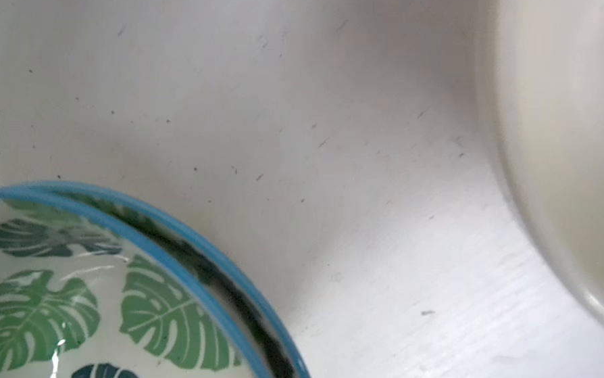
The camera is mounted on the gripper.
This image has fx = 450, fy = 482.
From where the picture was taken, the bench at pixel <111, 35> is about 14.2 centimetres away.
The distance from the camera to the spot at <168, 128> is 14.1 centimetres.
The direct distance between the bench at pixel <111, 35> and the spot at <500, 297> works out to 13.5 centimetres.
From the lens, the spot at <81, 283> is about 13.1 centimetres away.
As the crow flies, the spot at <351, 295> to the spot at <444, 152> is 4.6 centimetres.
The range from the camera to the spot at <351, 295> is 13.7 centimetres.
